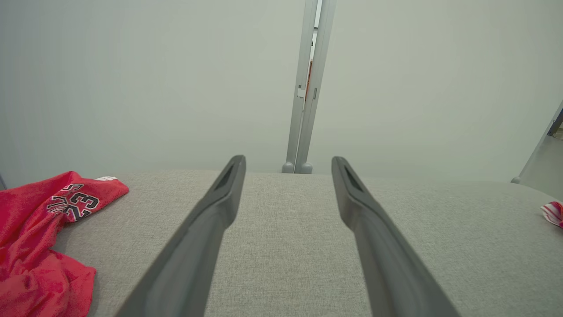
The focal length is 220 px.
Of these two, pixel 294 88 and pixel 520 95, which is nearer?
pixel 294 88

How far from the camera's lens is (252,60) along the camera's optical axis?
0.61 meters

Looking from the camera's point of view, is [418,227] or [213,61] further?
[213,61]

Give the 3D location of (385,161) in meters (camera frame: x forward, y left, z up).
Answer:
(0.786, -0.385, -0.039)

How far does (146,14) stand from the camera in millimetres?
542

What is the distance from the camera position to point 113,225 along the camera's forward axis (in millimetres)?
270

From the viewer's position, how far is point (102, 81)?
0.59 metres

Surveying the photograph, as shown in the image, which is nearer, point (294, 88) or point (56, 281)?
point (56, 281)

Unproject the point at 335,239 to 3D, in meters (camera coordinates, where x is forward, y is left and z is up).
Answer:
(0.281, -0.071, -0.116)

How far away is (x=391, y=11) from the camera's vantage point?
58.8 centimetres

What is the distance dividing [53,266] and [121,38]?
60.5 cm

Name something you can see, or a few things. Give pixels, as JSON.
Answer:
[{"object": "garment", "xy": [553, 212]}]

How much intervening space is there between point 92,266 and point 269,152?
21.87 inches

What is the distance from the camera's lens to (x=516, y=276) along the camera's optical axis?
0.25m

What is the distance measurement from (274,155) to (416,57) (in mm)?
538

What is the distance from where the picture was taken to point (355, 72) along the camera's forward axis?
0.65 m

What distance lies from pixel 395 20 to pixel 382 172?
0.50 metres

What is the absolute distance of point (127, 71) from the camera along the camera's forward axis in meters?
0.59
